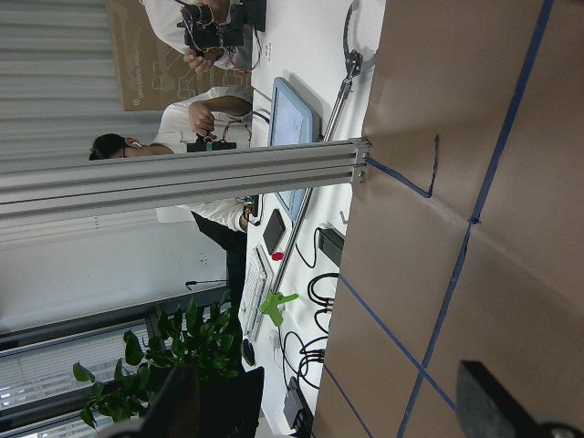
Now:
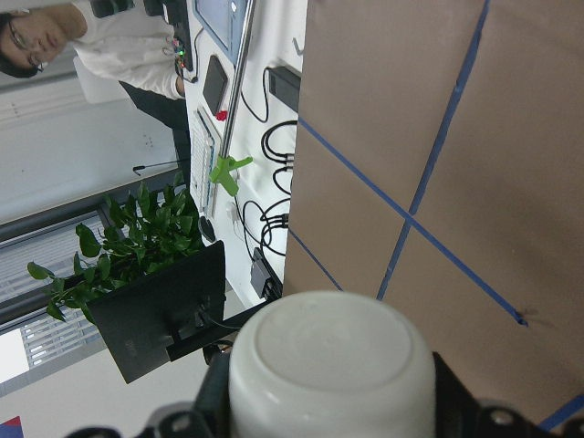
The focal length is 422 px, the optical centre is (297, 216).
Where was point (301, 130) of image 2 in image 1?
[340, 284]
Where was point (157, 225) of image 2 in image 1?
[199, 341]
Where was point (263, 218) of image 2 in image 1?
[302, 351]
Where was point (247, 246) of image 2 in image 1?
[284, 374]
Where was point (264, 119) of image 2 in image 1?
[311, 265]
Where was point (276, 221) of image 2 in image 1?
[314, 355]
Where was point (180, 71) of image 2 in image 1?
[246, 215]
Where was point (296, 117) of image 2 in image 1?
[337, 270]
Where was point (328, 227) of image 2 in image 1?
[358, 368]
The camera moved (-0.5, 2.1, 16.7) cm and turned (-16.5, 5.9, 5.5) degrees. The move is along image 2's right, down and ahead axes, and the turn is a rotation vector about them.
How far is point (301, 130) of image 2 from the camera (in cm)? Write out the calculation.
Same point in image 1: (340, 284)
Lens distortion: small
With the camera's turn undone = (340, 284) rotated by (16.5, -5.9, -5.5) degrees = (297, 159)
Parallax in y = 159 - 130 = 29 px
Pixels from centre = 159 - 216 = -57 px
Depth = (focal length · move down - pixels from centre · move ahead) / parallax = (422 · 2.1 - (-57) · 16.7) / 29 = (886.2 - (-951.9)) / 29 = 1838.1 / 29 = 63.4 cm
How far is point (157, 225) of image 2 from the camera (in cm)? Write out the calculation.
Same point in image 1: (199, 341)
Lens distortion: small
With the camera's turn undone = (199, 341) rotated by (16.5, -5.9, -5.5) degrees = (164, 228)
Parallax in x = 164 - 157 = 7 px, too small to triangulate
Depth by eye ≈ 281.0 cm
